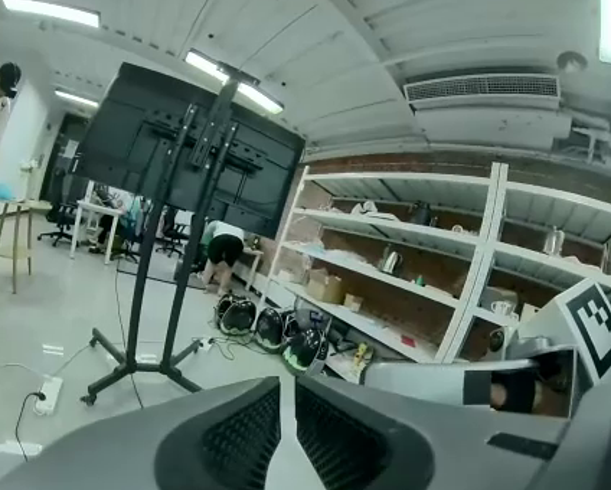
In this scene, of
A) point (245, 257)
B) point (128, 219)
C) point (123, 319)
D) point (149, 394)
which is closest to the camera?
point (149, 394)

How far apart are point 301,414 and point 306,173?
2.826 metres

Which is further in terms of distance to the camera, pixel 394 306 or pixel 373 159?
pixel 373 159

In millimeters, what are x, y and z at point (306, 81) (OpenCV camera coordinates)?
(43, -1937, 2322)

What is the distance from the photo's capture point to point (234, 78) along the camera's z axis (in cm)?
102.0

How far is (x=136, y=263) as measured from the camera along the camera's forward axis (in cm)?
289.8

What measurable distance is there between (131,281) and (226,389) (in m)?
3.030

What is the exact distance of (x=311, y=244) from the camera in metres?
2.428

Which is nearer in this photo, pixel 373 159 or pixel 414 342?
pixel 414 342

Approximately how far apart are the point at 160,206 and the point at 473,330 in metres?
2.456

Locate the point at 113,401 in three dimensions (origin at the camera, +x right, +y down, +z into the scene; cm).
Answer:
(-93.6, 74.6, 66.4)

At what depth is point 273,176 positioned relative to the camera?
1.298m

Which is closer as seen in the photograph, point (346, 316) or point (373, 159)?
point (346, 316)

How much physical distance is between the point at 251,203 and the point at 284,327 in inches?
48.00

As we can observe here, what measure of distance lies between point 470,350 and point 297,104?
137.47 inches

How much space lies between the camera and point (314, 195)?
3.406m

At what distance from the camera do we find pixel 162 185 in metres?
0.889

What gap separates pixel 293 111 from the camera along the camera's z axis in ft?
10.047

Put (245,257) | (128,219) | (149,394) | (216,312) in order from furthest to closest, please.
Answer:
(245,257)
(128,219)
(216,312)
(149,394)

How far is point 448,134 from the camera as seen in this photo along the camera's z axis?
2013mm

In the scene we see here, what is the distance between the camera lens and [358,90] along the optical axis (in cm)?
221.9

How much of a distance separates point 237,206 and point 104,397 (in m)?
1.238

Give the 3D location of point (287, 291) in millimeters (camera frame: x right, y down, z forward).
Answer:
(-267, 705, 3225)
